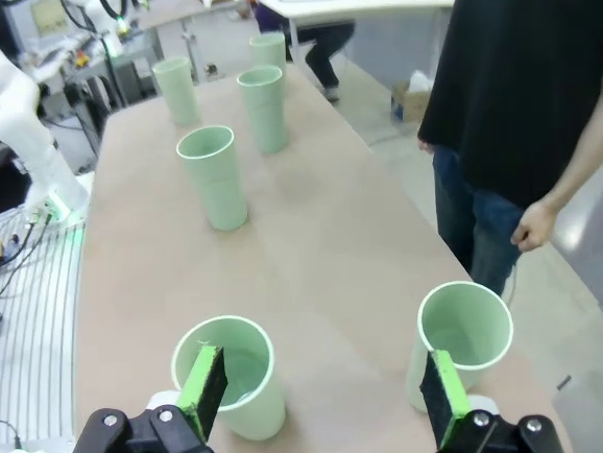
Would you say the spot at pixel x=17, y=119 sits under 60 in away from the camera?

Yes.

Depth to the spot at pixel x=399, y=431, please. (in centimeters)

Its depth is about 37.5 cm.

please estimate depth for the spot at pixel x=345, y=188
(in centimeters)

Close to 68.1 cm.

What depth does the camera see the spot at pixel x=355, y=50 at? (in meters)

It's 3.707 m away.

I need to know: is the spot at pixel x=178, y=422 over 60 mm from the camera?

Yes.

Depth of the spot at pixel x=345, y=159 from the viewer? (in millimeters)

Roughly 744 mm.

